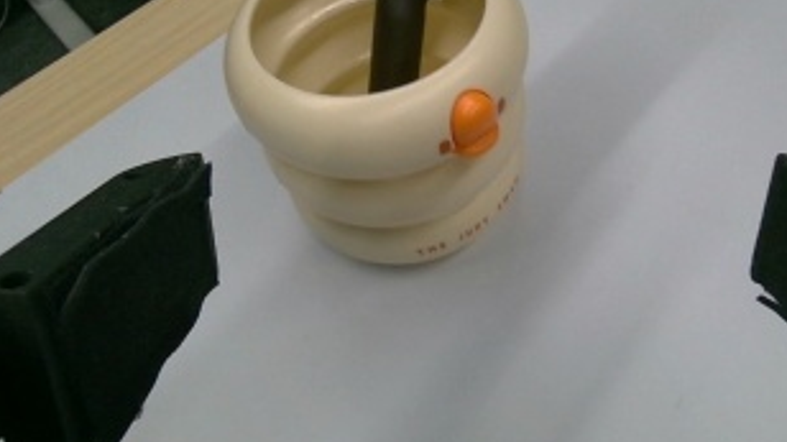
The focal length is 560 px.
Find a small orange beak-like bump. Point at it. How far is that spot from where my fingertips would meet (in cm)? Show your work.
Where the fingertips would meet: pixel (494, 181), depth ~ 11.2 cm
Small orange beak-like bump: pixel (473, 121), depth ~ 16.4 cm
Forward = object depth - fingertip depth = 16.4 - 11.2 = 5.2 cm
Right of the fingertips ~ -0.1 cm
Down from the fingertips ~ -1.7 cm
Straight-line distance = sqrt(forward**2 + right**2 + down**2) = sqrt(5.2**2 + (-0.1)**2 + (-1.7)**2) = 5.5 cm
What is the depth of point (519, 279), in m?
0.23
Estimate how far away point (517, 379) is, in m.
0.20
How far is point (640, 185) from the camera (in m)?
0.25
